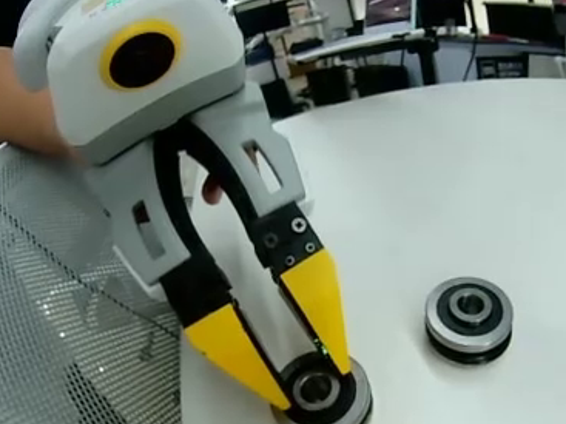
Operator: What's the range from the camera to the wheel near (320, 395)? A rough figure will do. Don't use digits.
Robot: Eleven centimetres
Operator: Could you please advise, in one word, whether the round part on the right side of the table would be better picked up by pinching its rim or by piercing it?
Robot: Pinching
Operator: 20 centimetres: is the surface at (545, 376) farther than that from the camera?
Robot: No
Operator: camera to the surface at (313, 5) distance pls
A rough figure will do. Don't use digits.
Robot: Three hundred eighty-six centimetres
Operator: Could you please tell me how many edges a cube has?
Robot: A cube has twelve edges.
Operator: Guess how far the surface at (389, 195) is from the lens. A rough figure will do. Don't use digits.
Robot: Twenty-five centimetres
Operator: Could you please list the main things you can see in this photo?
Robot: Gripper, round metal parts, table, mesh chair, screens
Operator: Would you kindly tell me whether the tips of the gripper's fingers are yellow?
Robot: Yes, the tips of the gripper's fingers are yellow.
